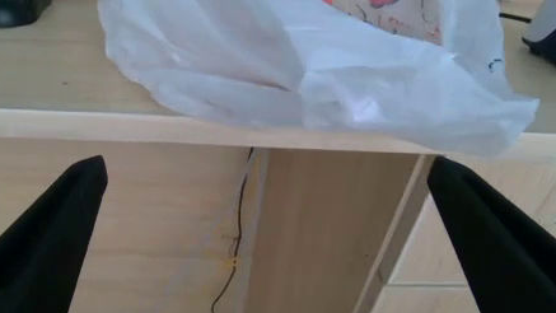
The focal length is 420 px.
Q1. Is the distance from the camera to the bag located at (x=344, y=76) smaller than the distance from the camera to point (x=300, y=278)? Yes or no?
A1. Yes

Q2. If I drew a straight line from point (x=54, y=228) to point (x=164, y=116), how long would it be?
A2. 151 millimeters

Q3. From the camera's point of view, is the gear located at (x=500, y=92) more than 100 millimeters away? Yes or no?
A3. Can't see any gear

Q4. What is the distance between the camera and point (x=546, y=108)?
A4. 320 millimeters

